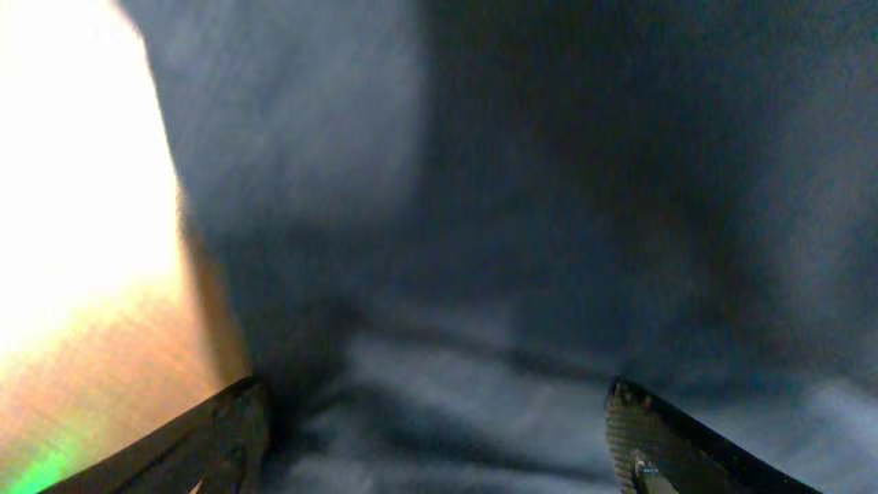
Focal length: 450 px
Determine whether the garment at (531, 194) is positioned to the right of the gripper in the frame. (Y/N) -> Y.
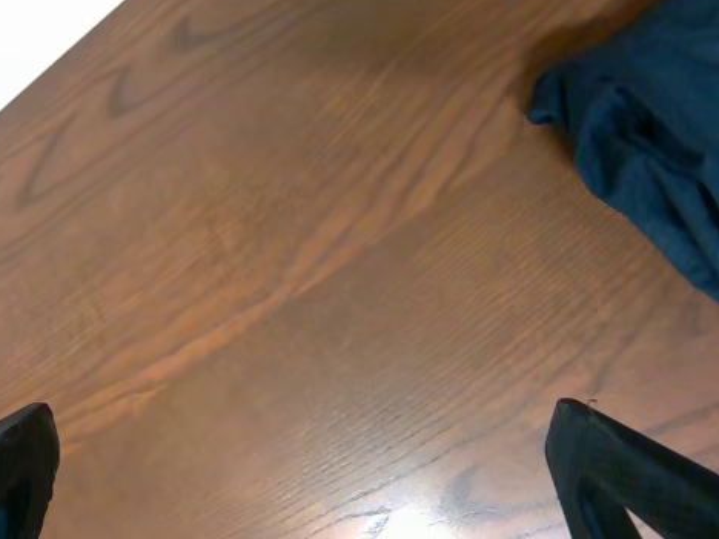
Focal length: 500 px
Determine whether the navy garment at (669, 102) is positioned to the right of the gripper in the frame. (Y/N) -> Y.
